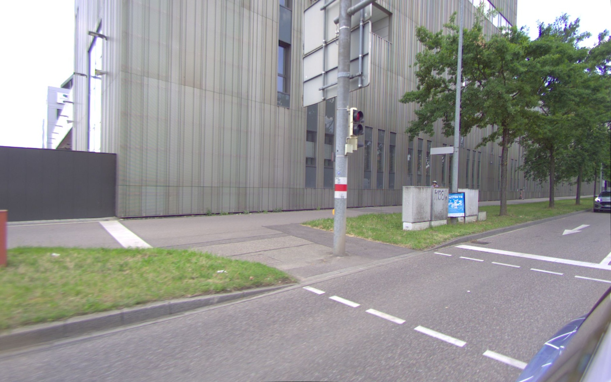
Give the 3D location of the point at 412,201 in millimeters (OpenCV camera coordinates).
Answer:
(3469, 414, 9825)

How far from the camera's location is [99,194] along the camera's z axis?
35.1 feet

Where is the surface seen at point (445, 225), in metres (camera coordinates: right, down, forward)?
(4.96, 1.25, 10.90)

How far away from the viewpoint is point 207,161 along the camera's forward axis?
41.4 feet

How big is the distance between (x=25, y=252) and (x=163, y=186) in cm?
576

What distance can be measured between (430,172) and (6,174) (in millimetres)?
23998

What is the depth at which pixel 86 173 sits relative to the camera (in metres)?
10.4

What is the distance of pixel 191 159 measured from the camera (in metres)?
12.2

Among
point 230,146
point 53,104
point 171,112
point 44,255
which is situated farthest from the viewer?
point 53,104

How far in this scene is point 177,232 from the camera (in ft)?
29.1

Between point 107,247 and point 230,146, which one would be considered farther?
point 230,146

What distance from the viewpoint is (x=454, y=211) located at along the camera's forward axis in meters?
11.8

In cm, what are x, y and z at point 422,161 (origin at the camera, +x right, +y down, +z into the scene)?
(902, -188, 2351)

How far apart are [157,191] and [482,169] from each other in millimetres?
29953

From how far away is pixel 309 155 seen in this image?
646 inches

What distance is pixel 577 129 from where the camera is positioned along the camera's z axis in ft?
79.6

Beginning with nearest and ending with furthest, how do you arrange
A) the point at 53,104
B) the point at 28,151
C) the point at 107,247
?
the point at 107,247 → the point at 28,151 → the point at 53,104

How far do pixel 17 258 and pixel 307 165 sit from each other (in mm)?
12004

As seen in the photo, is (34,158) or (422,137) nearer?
(34,158)

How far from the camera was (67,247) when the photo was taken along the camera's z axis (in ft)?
20.9

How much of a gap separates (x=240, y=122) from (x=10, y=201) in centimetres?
793

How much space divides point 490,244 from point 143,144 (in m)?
11.3

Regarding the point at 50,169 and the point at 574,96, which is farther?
the point at 574,96
